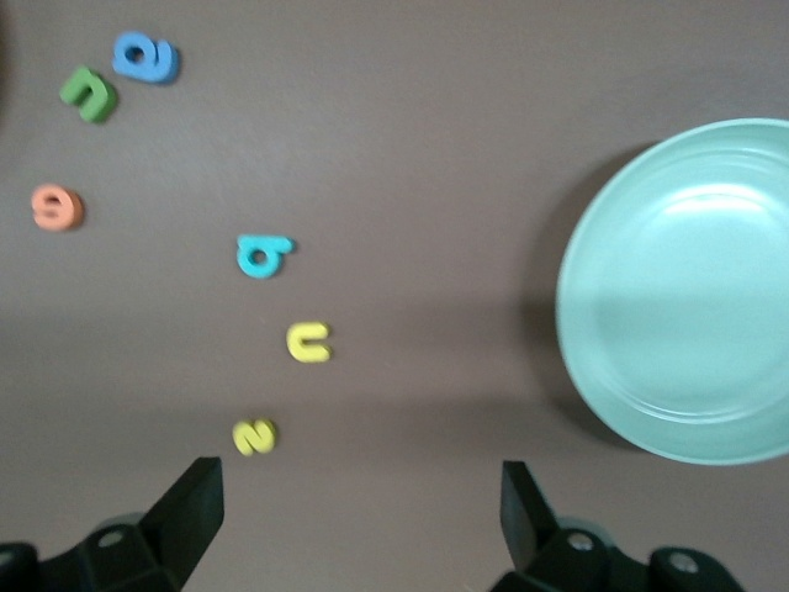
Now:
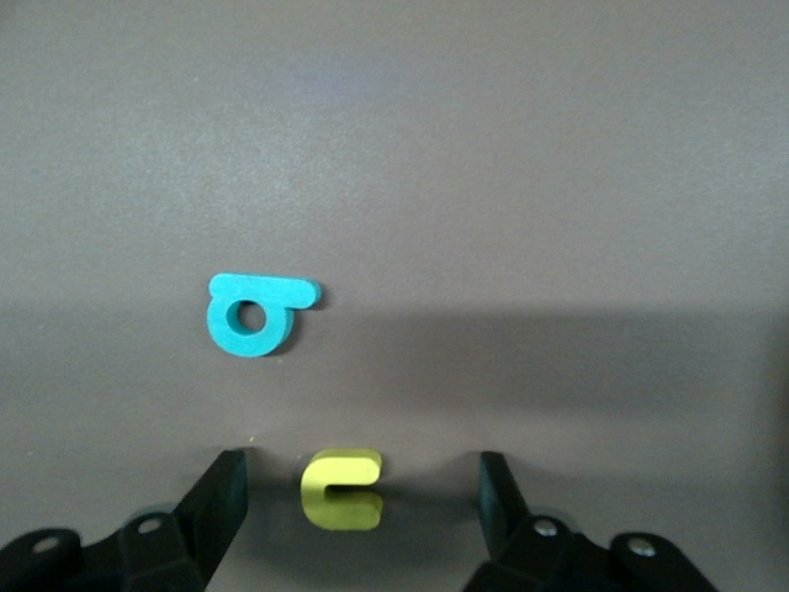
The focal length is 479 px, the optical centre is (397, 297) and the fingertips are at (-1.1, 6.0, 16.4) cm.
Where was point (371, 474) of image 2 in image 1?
[324, 334]
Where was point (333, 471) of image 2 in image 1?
[303, 333]
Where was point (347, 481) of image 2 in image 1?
[311, 337]
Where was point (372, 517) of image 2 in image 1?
[325, 354]
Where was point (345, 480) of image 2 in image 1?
[310, 336]
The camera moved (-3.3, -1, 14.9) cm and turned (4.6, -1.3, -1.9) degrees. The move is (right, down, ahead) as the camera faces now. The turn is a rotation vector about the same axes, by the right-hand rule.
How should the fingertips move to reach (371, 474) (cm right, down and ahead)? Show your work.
Match in image 1: (324, 334)
Lens distortion: small
Corrected for the turn = (324, 334) rotated by (-4.6, 1.3, 1.9) degrees = (333, 371)
Parallax in y = 371 − 474 = -103 px
Pixels from centre = 371 − 297 = 74 px
Depth = (focal length × move down − pixels from centre × move ahead) / parallax = (479 × (-1) − 74 × 14.9) / (-103) = (-479 − 1102.6) / (-103) = -1581.6 / (-103) = 15.4 cm
Right of the camera = (x − centre x) × depth / focal length = (371 − 397) × 15.4 / 479 = -0.8 cm
Down from the camera = (y − centre y) × depth / focal length = (474 − 297) × 15.4 / 479 = 5.7 cm
From the fingertips = (right, down, depth) − fingertips = (-0.8, 5.7, 15.4) − (-1.1, 6.0, 16.4) = (0.3, -0.3, -1.0) cm
Is that point where the fingertips would close? yes
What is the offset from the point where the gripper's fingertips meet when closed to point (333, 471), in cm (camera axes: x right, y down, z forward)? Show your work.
Match in image 1: (303, 333)
Lens distortion: small
Corrected for the turn = (303, 333) rotated by (-4.6, 1.3, 1.9) degrees = (312, 369)
Parallax in y = 369 − 471 = -102 px
Pixels from centre = 369 − 297 = 72 px
Depth = (focal length × move down − pixels from centre × move ahead) / parallax = (479 × (-1) − 72 × 14.9) / (-102) = (-479 − 1072.8) / (-102) = -1551.8 / (-102) = 15.2 cm
Right of the camera = (x − centre x) × depth / focal length = (333 − 397) × 15.2 / 479 = -2.0 cm
Down from the camera = (y − centre y) × depth / focal length = (471 − 297) × 15.2 / 479 = 5.5 cm
From the fingertips = (right, down, depth) − fingertips = (-2.0, 5.5, 15.2) − (-1.1, 6.0, 16.4) = (-0.9, -0.5, -1.2) cm
Is that point where the fingertips would close? yes
